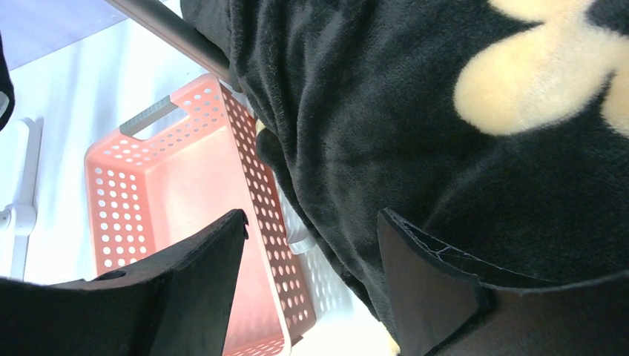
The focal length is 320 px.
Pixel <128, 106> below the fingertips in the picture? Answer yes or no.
No.
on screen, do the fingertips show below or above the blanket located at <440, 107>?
Below.
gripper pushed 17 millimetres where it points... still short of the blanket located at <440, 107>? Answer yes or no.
Yes.
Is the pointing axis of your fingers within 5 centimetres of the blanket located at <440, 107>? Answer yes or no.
No.
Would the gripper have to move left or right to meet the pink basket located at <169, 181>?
Left.
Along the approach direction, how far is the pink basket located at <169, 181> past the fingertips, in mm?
195 millimetres.
